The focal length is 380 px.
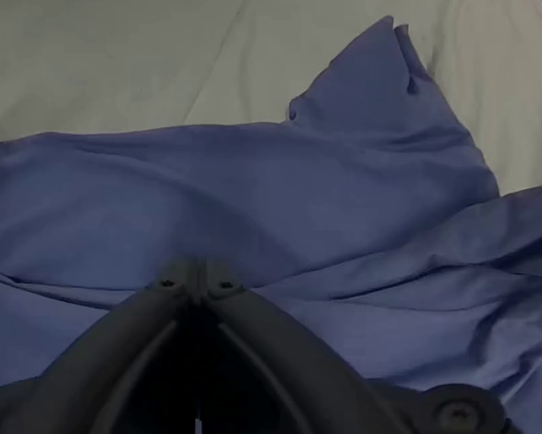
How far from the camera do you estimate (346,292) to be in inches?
9.03

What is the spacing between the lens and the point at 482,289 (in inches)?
8.31

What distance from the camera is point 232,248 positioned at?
0.253m

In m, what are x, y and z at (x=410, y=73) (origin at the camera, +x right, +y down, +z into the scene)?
(0.125, -0.115, 0.303)

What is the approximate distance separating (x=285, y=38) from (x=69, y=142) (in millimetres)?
258

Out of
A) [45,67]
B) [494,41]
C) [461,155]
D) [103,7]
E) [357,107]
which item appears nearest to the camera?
[461,155]

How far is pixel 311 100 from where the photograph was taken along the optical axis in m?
0.307

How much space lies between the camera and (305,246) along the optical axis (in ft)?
0.822

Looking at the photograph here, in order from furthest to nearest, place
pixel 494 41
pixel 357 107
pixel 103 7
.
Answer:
pixel 103 7 → pixel 494 41 → pixel 357 107

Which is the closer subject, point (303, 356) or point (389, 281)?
point (303, 356)

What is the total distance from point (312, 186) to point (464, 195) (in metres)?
0.109

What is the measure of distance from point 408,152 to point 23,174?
1.095 feet

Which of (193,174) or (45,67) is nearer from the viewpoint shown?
(193,174)

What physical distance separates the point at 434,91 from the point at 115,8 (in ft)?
1.627

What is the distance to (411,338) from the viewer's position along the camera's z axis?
0.205m

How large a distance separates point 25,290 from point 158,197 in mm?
124

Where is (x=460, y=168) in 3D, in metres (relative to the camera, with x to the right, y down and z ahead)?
(0.137, -0.027, 0.257)

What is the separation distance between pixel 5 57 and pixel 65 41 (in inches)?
5.27

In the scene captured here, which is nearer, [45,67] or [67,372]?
[67,372]

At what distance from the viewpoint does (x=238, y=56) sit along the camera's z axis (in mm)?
383

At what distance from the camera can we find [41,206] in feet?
0.938

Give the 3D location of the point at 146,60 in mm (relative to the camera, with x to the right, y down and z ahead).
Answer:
(-148, -183, 406)

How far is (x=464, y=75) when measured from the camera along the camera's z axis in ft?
1.069
